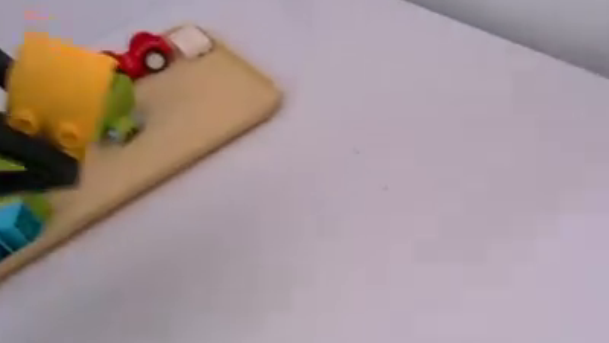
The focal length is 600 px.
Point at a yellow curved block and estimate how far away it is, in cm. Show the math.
Position in the image: (58, 81)
Opposite edges: (41, 134), (72, 46)
Apparent size = sqrt((72 - 41)^2 + (134 - 46)^2) = 93 px
True size: about 3.3 cm
Distance = focal length * true size / apparent size = 600 * 3.3 / 93 = 21.3 cm
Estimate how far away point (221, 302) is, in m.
0.39
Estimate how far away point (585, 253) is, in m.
0.33
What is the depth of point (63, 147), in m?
0.22
